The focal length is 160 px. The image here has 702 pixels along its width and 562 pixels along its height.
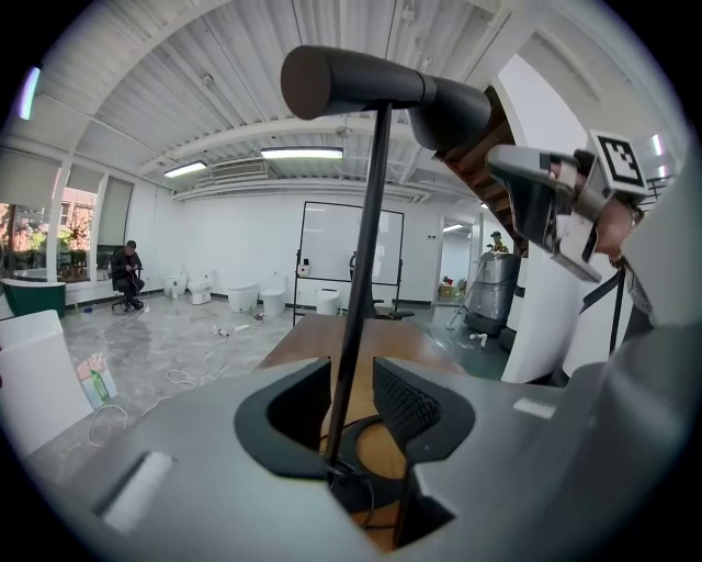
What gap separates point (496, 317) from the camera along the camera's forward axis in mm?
1726

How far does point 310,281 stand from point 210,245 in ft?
8.84

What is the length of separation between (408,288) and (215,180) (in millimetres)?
4993

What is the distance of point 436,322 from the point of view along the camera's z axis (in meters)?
2.49

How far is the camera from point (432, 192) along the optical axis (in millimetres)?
2974

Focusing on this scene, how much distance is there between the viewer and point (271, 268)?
3363mm

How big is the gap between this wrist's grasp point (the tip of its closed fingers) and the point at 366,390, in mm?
315

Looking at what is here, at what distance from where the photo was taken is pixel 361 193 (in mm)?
3281

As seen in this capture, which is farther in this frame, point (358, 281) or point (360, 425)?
point (360, 425)

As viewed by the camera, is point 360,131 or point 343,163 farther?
point 343,163

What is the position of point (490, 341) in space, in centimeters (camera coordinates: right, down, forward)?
(178.2, 80.8, 166.9)

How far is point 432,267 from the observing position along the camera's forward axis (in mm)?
3535

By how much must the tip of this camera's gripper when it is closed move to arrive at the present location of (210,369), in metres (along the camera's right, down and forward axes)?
(-1.331, 0.800, 1.050)

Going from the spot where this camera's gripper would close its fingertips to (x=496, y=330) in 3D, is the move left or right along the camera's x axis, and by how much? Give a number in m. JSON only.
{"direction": "right", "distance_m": 1.884}

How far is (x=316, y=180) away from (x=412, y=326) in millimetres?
3199

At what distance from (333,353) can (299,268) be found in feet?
4.63

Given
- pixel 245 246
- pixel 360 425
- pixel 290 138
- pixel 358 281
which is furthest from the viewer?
pixel 245 246

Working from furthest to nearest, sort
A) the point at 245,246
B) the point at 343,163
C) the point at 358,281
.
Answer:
the point at 245,246 → the point at 343,163 → the point at 358,281

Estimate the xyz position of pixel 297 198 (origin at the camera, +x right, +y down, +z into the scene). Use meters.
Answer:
(-1.154, -1.750, 3.296)

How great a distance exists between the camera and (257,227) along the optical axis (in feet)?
10.78

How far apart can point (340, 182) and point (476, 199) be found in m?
2.78

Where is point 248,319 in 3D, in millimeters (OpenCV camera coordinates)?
(-1701, 685, 2452)

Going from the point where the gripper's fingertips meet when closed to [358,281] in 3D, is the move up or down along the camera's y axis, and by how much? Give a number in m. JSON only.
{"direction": "up", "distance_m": 0.052}

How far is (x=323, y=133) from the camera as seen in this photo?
196.4 centimetres

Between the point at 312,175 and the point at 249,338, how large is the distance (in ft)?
11.08

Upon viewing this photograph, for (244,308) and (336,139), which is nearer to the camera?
(336,139)

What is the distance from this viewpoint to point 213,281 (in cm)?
328.7
